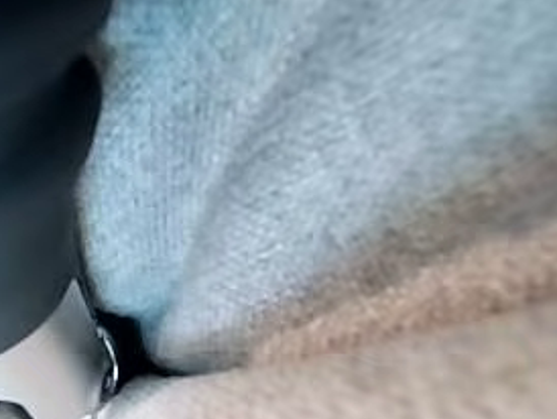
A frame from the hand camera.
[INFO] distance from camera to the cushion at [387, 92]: 7.5 centimetres.
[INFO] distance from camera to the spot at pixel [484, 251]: 7.9 centimetres.
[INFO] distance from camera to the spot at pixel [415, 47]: 7.3 centimetres.
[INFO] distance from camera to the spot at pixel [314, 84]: 7.5 centimetres.
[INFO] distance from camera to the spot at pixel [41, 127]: 6.4 centimetres.
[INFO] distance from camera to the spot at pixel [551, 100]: 7.4 centimetres.
